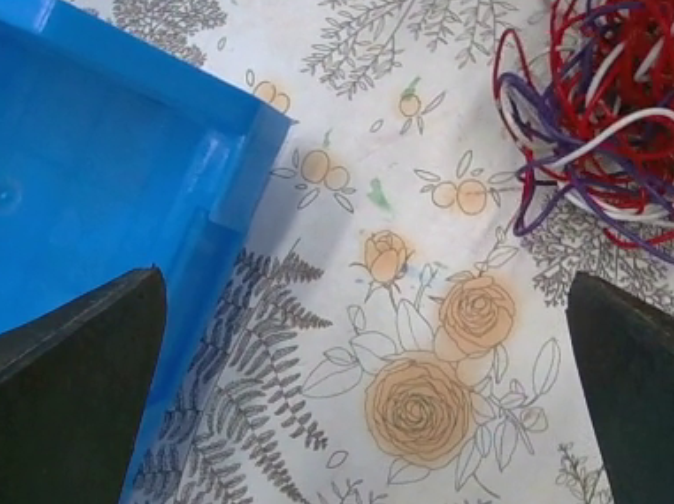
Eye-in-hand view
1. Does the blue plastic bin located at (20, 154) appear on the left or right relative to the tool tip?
Left.
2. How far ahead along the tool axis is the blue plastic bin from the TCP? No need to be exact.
12 cm.
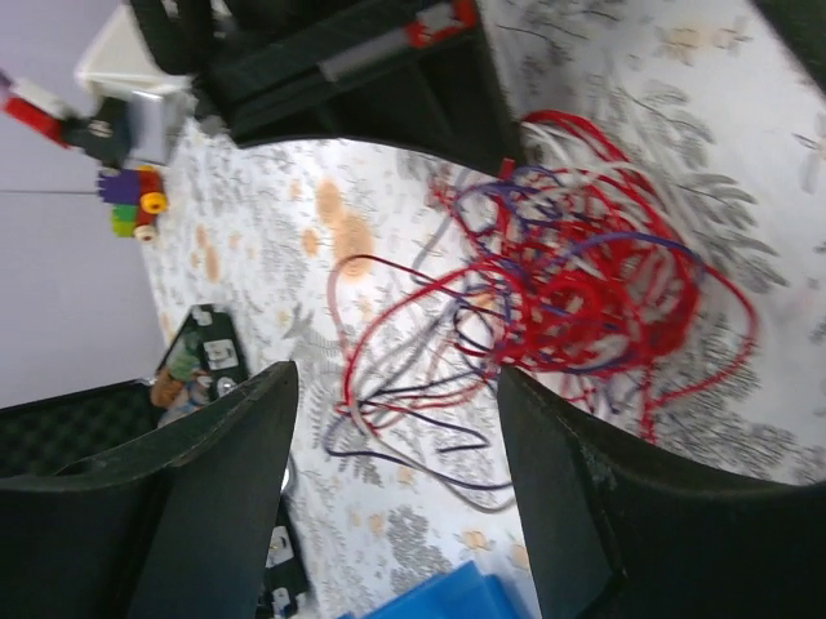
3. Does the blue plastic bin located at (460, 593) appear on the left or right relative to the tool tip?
Right.
